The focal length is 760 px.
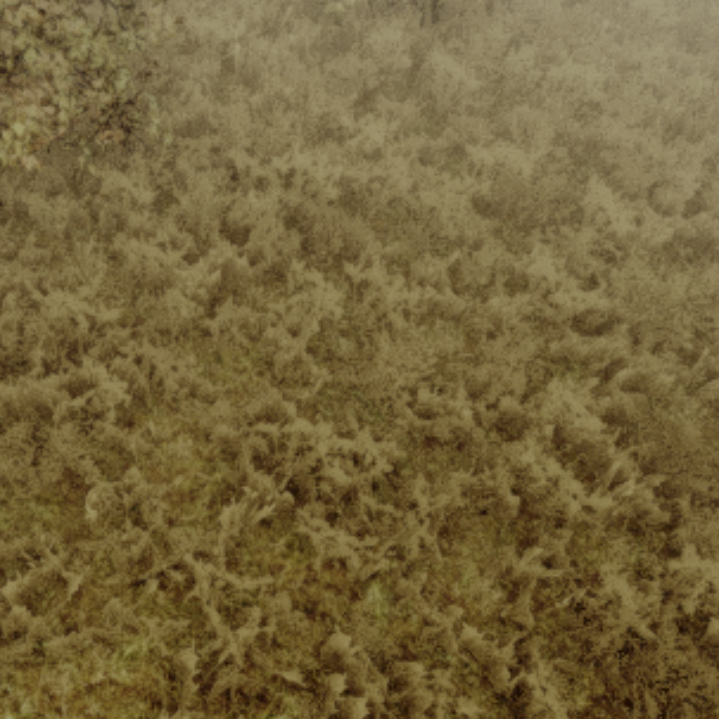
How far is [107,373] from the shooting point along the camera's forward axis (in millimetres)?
5232

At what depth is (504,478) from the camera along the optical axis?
552 centimetres

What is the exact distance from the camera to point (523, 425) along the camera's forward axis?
6.11 m

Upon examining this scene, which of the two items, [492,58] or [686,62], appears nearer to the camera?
[492,58]

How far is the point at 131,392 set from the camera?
5390 mm

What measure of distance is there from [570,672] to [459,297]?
285 centimetres

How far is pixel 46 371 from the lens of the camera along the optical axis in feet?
17.2

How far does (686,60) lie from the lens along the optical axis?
30.4 ft

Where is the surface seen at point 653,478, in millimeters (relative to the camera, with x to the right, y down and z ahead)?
(2043, 817, 6077)

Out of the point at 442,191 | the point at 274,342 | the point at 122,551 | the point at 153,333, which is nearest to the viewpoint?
the point at 122,551

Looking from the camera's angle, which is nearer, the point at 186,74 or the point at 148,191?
the point at 148,191

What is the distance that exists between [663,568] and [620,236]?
115 inches

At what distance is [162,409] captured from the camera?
17.8 ft

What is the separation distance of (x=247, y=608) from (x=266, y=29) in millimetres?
5953

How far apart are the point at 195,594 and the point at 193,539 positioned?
0.33m

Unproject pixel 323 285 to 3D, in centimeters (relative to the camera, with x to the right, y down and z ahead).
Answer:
(-30, -56, 562)

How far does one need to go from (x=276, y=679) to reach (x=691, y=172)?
20.6ft

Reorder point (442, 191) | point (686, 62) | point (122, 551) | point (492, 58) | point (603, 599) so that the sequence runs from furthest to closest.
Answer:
1. point (686, 62)
2. point (492, 58)
3. point (442, 191)
4. point (603, 599)
5. point (122, 551)

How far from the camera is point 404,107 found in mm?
7534

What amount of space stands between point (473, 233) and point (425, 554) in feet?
9.58

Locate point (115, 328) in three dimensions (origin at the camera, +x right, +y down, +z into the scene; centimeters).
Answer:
(-176, -22, 520)

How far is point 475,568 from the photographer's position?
212 inches

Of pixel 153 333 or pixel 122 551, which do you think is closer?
pixel 122 551
